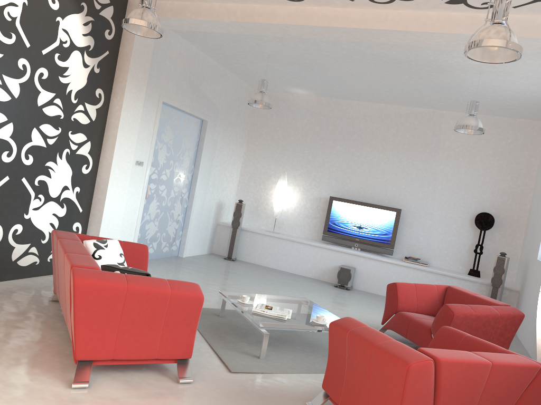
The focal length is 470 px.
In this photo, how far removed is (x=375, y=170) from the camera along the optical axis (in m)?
9.00

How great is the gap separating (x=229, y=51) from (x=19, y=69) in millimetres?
3456

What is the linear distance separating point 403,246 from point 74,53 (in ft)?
20.9

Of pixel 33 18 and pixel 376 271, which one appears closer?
pixel 33 18

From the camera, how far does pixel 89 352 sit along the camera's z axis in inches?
122

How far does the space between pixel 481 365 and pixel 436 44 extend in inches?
138

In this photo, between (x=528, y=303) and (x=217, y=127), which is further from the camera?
(x=217, y=127)

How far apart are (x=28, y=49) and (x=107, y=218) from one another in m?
2.20

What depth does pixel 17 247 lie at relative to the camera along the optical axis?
5.03 meters

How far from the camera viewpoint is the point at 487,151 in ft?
27.4

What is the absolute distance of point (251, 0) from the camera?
5.20m

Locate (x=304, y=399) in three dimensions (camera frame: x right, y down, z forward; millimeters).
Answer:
(247, 1451, 3445)

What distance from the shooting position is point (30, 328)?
12.5 feet

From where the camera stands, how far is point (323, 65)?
7161 mm

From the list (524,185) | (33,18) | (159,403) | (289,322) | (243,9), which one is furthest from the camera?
(524,185)

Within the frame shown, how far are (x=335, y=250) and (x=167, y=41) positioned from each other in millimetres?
4565

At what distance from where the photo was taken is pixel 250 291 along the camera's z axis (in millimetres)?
6668

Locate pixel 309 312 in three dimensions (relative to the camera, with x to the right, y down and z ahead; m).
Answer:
(0.41, 1.15, 4.85)

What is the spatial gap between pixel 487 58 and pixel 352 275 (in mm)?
5285

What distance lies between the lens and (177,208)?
806cm

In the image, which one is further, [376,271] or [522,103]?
[376,271]

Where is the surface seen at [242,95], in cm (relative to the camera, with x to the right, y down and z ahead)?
(-57, -215, 939)

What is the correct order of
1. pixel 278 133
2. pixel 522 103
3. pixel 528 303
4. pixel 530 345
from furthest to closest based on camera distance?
pixel 278 133 > pixel 522 103 > pixel 528 303 > pixel 530 345
